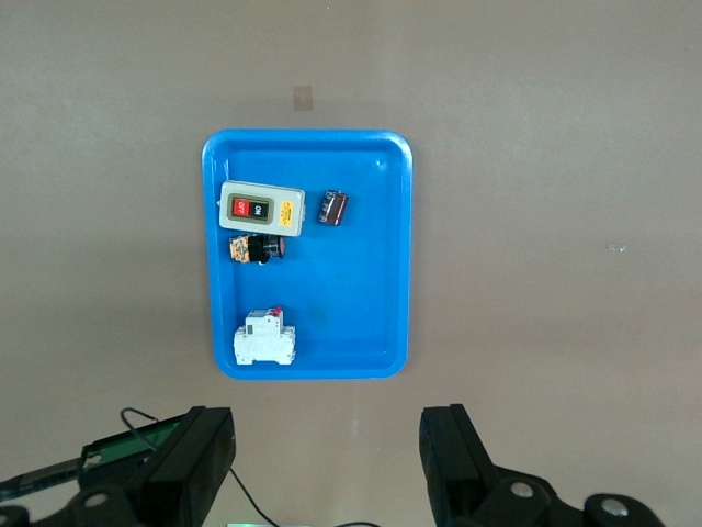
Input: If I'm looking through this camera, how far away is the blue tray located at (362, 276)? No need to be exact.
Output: 59 cm
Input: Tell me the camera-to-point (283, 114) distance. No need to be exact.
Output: 55 cm
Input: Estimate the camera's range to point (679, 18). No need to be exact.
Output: 54 cm
